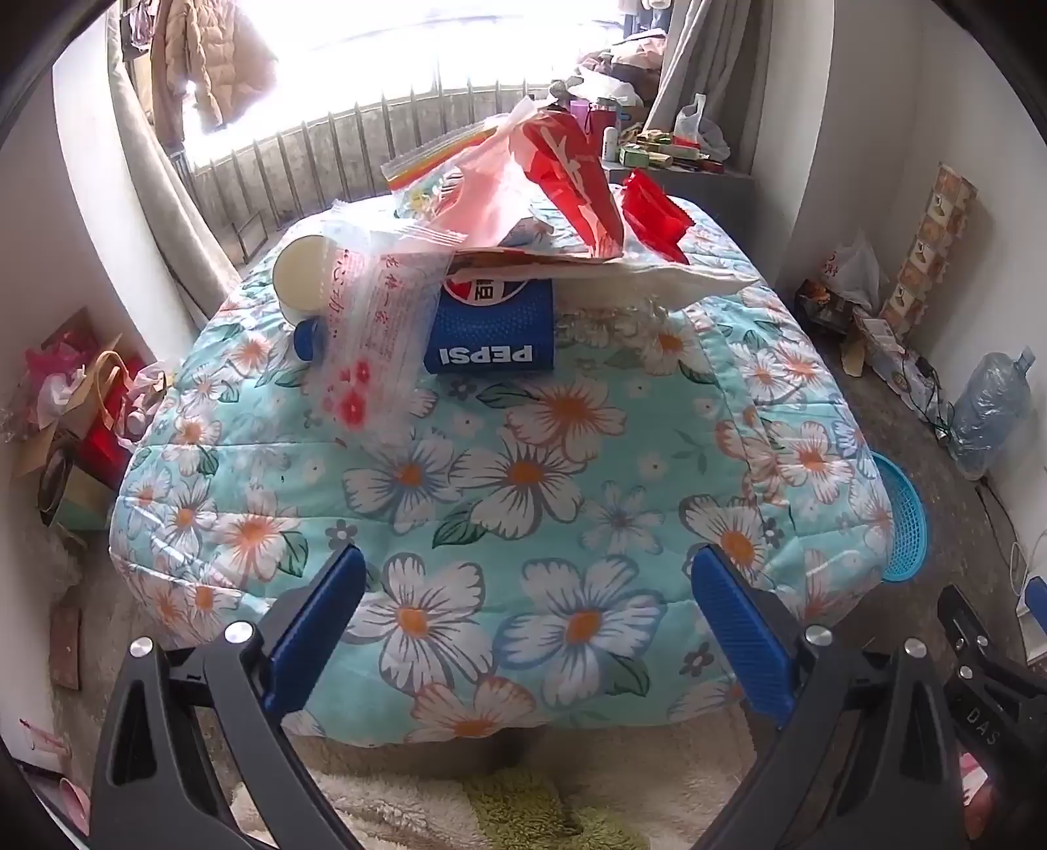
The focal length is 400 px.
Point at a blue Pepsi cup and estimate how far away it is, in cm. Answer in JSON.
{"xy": [489, 324], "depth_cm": 20.9}
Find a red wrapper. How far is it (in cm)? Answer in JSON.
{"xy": [655, 210], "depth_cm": 25.2}
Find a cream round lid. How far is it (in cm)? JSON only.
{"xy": [300, 270], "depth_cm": 21.0}
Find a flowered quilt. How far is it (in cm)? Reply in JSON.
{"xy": [524, 484], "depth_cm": 20.5}
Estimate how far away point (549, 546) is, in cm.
18.4
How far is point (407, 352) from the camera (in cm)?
18.8
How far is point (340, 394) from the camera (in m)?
0.212
